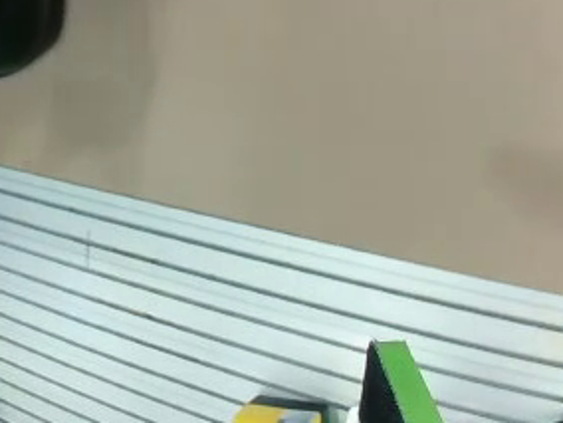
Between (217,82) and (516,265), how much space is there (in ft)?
0.719

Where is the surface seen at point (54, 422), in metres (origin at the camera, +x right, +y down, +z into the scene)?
(-0.259, 0.251, 0.792)

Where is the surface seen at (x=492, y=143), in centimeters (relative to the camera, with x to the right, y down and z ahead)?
(12.2, -3.7, 40.3)

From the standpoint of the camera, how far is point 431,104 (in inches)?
16.17

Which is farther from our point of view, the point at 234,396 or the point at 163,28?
the point at 234,396

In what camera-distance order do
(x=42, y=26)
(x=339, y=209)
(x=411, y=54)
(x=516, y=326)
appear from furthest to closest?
(x=516, y=326) > (x=339, y=209) > (x=411, y=54) > (x=42, y=26)

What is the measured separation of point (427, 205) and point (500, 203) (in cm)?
4.4

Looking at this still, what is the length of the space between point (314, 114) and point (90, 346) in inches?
16.71

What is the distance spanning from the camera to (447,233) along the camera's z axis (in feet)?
1.400

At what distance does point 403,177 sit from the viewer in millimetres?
428

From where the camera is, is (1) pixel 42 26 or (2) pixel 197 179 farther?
(2) pixel 197 179

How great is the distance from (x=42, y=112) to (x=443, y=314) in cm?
35.6

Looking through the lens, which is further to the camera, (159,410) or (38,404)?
(38,404)

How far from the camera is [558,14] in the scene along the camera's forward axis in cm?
37.0

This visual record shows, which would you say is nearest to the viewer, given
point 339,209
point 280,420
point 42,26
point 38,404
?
point 42,26

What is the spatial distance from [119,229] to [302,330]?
20.2 cm

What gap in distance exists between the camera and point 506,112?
39.5 centimetres

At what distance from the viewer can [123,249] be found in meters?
0.685

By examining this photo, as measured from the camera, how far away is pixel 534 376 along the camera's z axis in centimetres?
56.2

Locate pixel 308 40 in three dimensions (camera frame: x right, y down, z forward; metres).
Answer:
(0.018, -0.102, 0.427)

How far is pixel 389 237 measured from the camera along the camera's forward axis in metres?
0.441

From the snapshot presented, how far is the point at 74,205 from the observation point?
69.7 centimetres

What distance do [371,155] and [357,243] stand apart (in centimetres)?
5.6
